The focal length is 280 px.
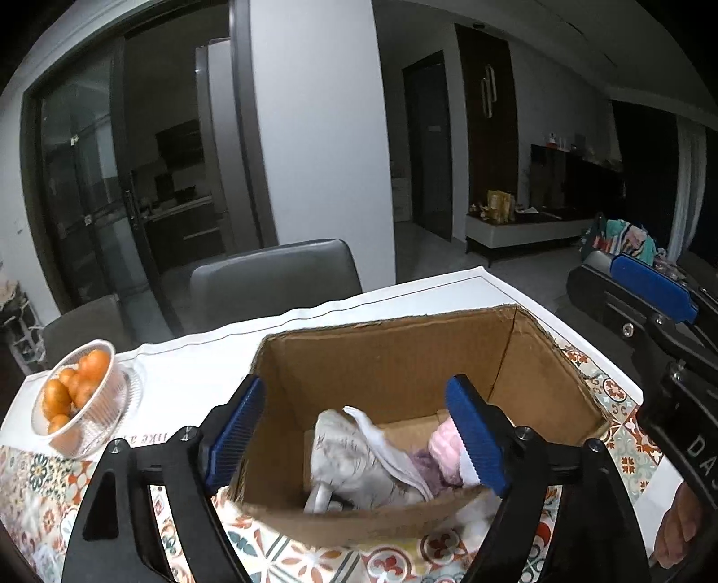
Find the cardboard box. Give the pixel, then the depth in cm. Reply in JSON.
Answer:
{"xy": [391, 359], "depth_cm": 24.2}

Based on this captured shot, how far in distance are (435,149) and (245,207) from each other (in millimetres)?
2258

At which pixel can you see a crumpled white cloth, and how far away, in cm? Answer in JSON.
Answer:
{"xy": [359, 453], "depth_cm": 16.8}

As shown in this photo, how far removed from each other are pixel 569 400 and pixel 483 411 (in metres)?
0.13

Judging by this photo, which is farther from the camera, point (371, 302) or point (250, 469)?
point (371, 302)

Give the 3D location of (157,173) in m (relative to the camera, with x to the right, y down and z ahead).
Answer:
(-2.435, -1.620, 2.453)

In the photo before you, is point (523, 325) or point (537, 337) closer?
point (537, 337)

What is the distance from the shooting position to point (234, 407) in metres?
0.09

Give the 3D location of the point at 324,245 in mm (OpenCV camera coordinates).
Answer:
(-65, -124, 562)

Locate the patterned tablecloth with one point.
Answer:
[27, 485]

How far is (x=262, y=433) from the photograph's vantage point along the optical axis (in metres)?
0.17

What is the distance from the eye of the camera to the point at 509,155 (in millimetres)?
2096

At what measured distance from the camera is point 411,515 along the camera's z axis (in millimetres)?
110

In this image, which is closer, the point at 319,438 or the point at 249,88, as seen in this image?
the point at 319,438

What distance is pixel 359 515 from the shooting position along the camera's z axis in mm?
102

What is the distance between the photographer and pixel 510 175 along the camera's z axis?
2.21 m

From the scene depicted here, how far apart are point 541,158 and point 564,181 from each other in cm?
52.0

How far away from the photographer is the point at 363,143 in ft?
3.74

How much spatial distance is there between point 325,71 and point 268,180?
1.942ft

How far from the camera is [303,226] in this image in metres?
1.27
